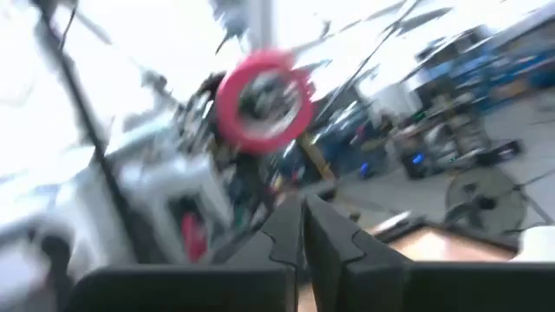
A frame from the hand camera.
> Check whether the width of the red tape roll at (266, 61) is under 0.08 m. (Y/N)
N
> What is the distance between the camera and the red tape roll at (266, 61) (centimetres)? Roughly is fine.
32
